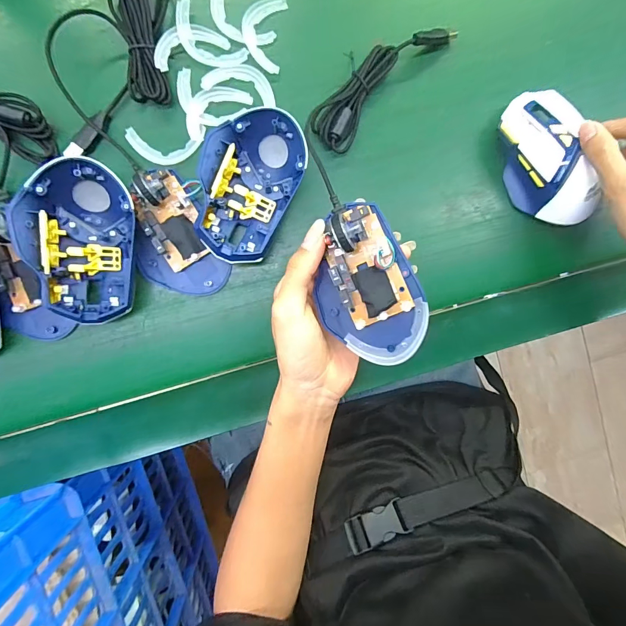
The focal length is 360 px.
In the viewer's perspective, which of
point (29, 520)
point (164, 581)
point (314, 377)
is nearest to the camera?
point (314, 377)

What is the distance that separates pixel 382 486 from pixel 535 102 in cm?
37.7

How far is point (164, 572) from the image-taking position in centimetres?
46.0

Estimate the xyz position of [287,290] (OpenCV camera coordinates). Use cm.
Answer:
(-1.7, -1.5, 25.1)

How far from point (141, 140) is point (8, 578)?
1.114ft

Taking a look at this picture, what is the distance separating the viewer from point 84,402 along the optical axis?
0.334 m

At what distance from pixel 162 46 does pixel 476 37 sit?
274 mm

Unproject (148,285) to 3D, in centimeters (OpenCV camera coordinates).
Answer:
(-14.1, -2.4, 32.2)

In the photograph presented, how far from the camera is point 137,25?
0.294m

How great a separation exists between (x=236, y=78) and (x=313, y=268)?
0.195 m

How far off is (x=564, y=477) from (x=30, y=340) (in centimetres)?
138.2

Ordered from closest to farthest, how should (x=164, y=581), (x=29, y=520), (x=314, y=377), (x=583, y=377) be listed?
(x=314, y=377) → (x=29, y=520) → (x=164, y=581) → (x=583, y=377)

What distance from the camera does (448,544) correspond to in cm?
31.6

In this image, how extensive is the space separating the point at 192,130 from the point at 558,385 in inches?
51.00

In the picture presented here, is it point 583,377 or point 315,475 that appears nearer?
point 315,475

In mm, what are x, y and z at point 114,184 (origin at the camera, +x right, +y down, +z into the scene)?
(-154, -100, 291)

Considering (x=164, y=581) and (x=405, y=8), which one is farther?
(x=164, y=581)

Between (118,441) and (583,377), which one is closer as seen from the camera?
(118,441)

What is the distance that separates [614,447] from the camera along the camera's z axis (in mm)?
1121

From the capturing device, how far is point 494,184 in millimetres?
332

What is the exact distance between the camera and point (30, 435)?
0.320 meters

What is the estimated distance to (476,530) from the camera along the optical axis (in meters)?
0.323

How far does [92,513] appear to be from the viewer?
0.381 m
